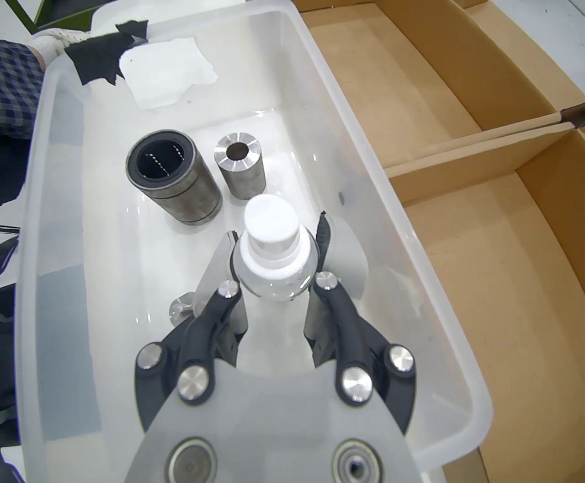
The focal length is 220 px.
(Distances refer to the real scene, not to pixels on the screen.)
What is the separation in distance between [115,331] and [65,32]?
0.67 meters

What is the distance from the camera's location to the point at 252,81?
216 mm

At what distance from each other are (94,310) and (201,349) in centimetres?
18.1

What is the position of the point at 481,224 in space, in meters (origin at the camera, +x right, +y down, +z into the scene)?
(0.194, -0.009, 0.202)

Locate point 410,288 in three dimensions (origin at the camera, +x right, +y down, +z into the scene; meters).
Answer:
(0.062, 0.027, 0.105)

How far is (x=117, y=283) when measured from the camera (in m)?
0.19

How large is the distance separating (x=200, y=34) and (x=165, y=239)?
0.583ft

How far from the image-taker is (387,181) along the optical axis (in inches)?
4.31

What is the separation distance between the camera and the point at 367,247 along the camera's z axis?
0.454 ft

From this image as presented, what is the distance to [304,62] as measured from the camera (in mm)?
155

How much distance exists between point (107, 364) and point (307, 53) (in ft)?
0.93

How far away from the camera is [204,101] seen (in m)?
0.22

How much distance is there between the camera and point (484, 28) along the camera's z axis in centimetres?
19.9

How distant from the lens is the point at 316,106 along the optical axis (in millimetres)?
156

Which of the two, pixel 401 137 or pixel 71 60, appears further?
pixel 401 137

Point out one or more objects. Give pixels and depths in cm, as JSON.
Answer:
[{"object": "smaller steel bushing", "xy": [240, 165], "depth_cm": 17.2}, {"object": "white paper scrap", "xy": [170, 85], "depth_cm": 19.7}, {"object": "large dark cylindrical bearing", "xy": [170, 177], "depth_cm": 14.8}]

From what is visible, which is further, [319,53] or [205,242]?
[205,242]

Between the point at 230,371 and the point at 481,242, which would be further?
the point at 481,242
